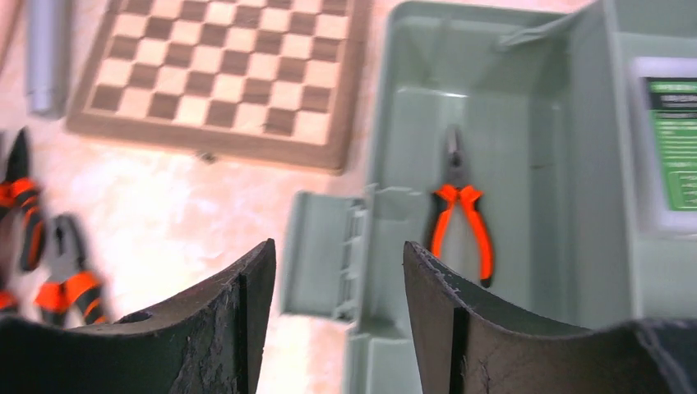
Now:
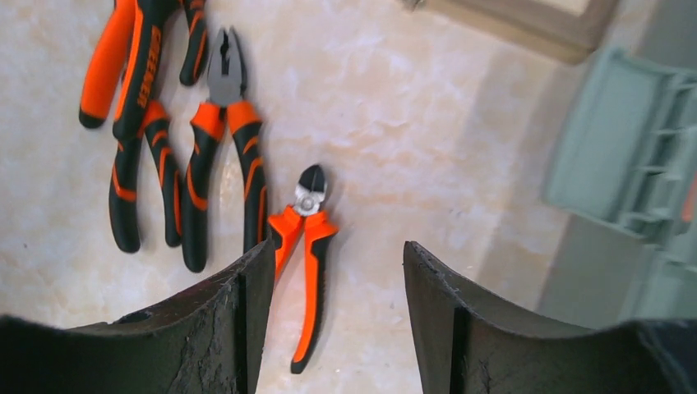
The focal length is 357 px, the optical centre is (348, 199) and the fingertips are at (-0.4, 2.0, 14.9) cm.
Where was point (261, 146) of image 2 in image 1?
[104, 304]
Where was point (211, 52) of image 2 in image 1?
[48, 238]
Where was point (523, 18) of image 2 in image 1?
[285, 157]
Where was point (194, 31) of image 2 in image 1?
[27, 226]
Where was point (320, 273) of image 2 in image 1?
out of view
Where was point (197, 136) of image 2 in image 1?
[44, 313]
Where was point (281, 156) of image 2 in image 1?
[122, 307]
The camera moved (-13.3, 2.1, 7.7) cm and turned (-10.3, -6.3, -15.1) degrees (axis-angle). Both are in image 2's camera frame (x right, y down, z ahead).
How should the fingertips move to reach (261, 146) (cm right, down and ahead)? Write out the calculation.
Same point in image 1: (104, 304)
Lens distortion: small
Without the rotation = (104, 304) rotated by (10.3, 6.3, 15.1) degrees = (153, 177)
Shift in x = 153 - 261 = -108 px
Pixels from centre = 153 - 348 = -195 px
Depth = (focal length * move right - pixels from centre * move ahead) / shift = (357 * (-13.3) - (-195) * 7.7) / (-108) = (-4748.1 - (-1501.5)) / (-108) = -3246.6 / (-108) = 30.1 cm
Right of the camera = (x - centre x) * depth / focal length = (261 - 348) * 30.1 / 357 = -7.3 cm
Down from the camera = (y - centre y) * depth / focal length = (146 - 199) * 30.1 / 357 = -4.5 cm
Offset = (right, down, depth) - fingertips = (-7.3, -4.5, 30.1) - (-0.4, 2.0, 14.9) = (-6.9, -6.5, 15.2) cm
Between the fingers? no
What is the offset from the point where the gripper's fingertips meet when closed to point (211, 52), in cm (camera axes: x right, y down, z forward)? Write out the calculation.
Same point in image 1: (48, 238)
Lens distortion: small
Without the rotation = (48, 238) rotated by (10.3, 6.3, 15.1) degrees = (114, 104)
Shift in x = 114 - 211 = -97 px
Pixels from centre = 114 - 348 = -234 px
Depth = (focal length * move right - pixels from centre * move ahead) / shift = (357 * (-13.3) - (-234) * 7.7) / (-97) = (-4748.1 - (-1801.8)) / (-97) = -2946.3 / (-97) = 30.4 cm
Right of the camera: about -11.8 cm
Down from the camera: about -12.6 cm
Offset = (right, down, depth) - fingertips = (-11.8, -12.6, 30.4) - (-0.4, 2.0, 14.9) = (-11.4, -14.6, 15.5) cm
Between the fingers? no
